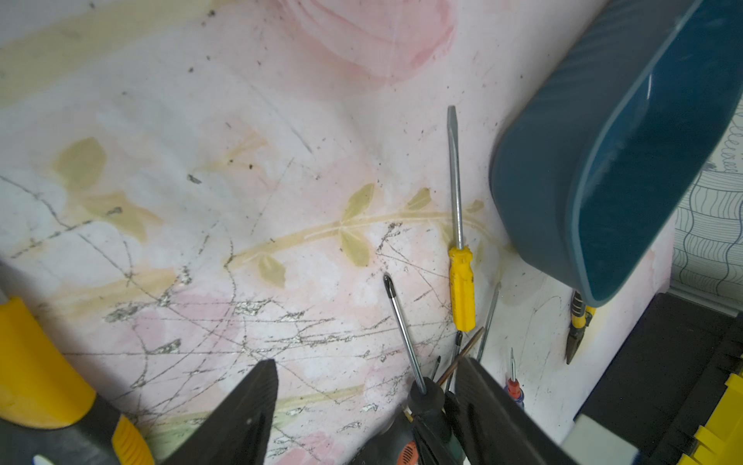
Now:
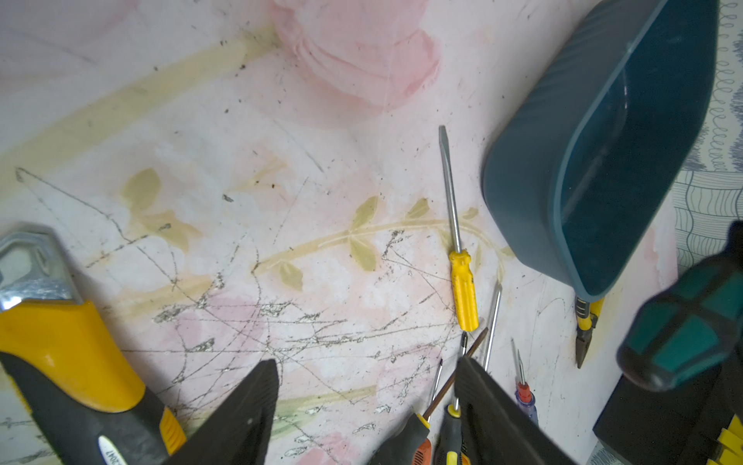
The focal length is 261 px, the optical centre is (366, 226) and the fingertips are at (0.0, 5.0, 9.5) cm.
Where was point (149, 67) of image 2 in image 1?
[83, 4]
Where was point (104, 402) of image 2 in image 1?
[39, 417]
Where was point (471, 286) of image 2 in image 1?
[470, 286]
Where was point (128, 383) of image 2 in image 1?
[71, 394]
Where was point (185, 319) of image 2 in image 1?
[145, 318]
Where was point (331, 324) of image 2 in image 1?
[317, 322]
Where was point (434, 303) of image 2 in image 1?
[430, 301]
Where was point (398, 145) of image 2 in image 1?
[401, 126]
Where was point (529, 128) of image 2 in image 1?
[550, 114]
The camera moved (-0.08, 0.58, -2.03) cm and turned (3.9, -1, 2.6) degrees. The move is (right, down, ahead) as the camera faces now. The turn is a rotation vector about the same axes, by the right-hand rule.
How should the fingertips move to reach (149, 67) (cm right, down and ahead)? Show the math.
Same point in image 1: (83, 4)
Lens distortion: small
Without the rotation = (83, 4) rotated by (-3.9, 1, -2.6) degrees = (98, 48)
Disparity in x = 98 - 149 = -51 px
Pixels from centre = 98 - 366 = -268 px
Depth = (focal length * move right - pixels from centre * move ahead) / disparity = (261 * (-0.08) - (-268) * (-2.03)) / (-51) = (-20.88 - 544.04) / (-51) = -564.92 / (-51) = 11.1 cm
Right of the camera: about -9.3 cm
Down from the camera: about -6.4 cm
Offset = (right, down, depth) - fingertips = (-9.3, -6.4, 11.1) - (0.0, 5.0, 9.5) = (-9.3, -11.4, 1.6) cm
Between the fingers? no
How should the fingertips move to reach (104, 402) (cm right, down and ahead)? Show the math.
Same point in image 1: (39, 417)
Lens distortion: small
Without the rotation = (39, 417) rotated by (-3.9, 1, -2.6) degrees = (42, 457)
Disparity in x = 42 - 104 = -62 px
Pixels from centre = 42 - 366 = -324 px
Depth = (focal length * move right - pixels from centre * move ahead) / disparity = (261 * (-0.08) - (-324) * (-2.03)) / (-62) = (-20.88 - 657.72) / (-62) = -678.6 / (-62) = 10.9 cm
Right of the camera: about -11.0 cm
Down from the camera: about 6.8 cm
Offset = (right, down, depth) - fingertips = (-11.0, 6.8, 10.9) - (0.0, 5.0, 9.5) = (-11.0, 1.8, 1.4) cm
Between the fingers? no
